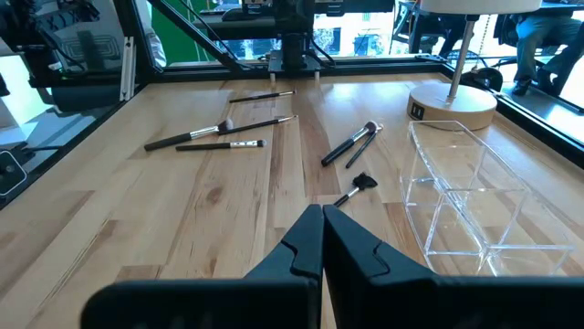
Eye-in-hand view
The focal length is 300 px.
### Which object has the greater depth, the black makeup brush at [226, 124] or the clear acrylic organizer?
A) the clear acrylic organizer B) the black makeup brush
B)

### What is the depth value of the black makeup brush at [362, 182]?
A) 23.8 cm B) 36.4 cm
B)

